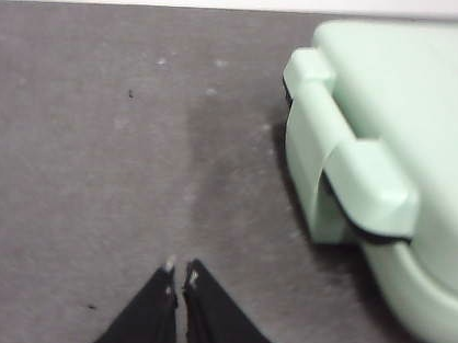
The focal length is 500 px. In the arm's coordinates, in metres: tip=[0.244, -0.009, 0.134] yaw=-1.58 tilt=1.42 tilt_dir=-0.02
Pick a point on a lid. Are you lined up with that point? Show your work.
Lid: at (427, 94)
Spot straight below the gripper: below the image
Error right in the image ≈ 0.139 m
Error up in the image ≈ 0.171 m
Image right, in the arm's axes = (cos(yaw), sin(yaw)) = (cos(-1.58), sin(-1.58)) = (-0.009, -1.000)
Image up, in the arm's axes = (-sin(yaw), cos(yaw)) = (1.000, -0.009)
Move = error right · image right + error up · image up = 0.139 · (-0.009, -1.000) + 0.171 · (1.000, -0.009) = (0.170, -0.141) m
New position = tip + move = (0.244, -0.009) + (0.170, -0.141) = (0.414, -0.150) m
Distance to move = √(0.170² + (-0.141)²) = 0.221 m
Lined up (within 0.02 m)? 0.221 ≥ 0.02, so no
